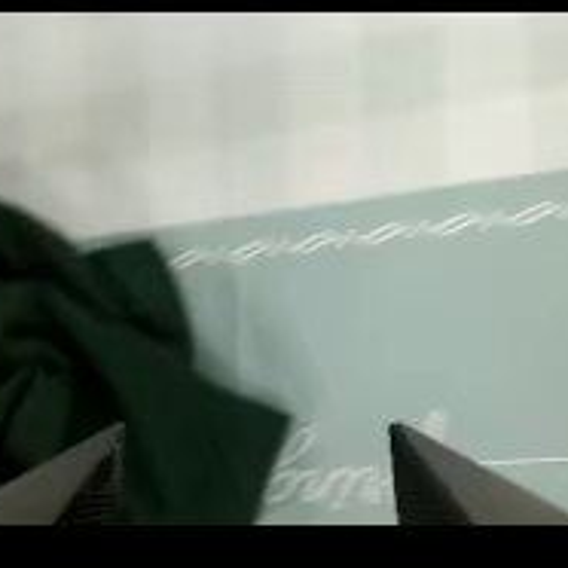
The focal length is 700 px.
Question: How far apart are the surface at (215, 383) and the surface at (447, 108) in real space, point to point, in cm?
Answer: 18.6

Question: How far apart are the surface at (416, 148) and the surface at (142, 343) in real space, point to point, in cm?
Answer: 17.6

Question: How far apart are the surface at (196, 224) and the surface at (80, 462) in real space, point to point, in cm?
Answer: 24.0

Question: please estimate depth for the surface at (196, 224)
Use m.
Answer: 0.388

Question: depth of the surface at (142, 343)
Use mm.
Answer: 372

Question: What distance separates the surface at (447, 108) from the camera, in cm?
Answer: 36.0

